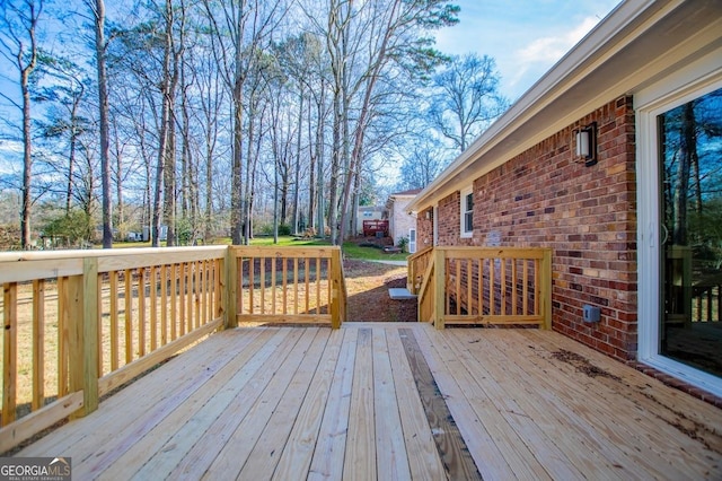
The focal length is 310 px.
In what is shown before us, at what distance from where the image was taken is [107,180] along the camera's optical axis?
9281mm

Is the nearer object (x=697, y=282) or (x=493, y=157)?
(x=697, y=282)

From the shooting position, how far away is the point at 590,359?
246 centimetres

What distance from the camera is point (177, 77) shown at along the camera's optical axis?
9898 millimetres

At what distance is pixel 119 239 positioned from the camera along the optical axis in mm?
20094

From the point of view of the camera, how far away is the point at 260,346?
2.85 metres

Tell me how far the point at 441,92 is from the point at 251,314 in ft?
57.7

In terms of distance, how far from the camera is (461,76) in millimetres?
17703

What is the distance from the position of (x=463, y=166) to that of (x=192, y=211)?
9.18m

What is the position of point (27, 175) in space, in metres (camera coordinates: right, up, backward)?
(-10.65, 2.07, -9.95)

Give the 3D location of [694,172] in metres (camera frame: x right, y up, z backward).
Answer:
(2.16, 0.44, -2.02)

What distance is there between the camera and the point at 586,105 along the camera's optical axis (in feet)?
8.91

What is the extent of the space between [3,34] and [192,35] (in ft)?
17.0

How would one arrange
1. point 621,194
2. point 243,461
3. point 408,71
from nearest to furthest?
point 243,461 → point 621,194 → point 408,71

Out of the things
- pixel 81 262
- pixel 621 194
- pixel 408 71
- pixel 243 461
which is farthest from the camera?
pixel 408 71

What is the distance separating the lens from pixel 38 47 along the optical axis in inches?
385

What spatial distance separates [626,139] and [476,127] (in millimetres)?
18012

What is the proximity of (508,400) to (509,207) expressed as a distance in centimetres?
303

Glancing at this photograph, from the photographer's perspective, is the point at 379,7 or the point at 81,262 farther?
the point at 379,7

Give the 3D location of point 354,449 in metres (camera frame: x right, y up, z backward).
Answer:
(-0.03, -0.95, -1.41)

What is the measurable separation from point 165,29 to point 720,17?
12.2 metres

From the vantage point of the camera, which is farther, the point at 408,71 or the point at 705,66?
the point at 408,71

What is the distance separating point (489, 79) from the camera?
17391mm
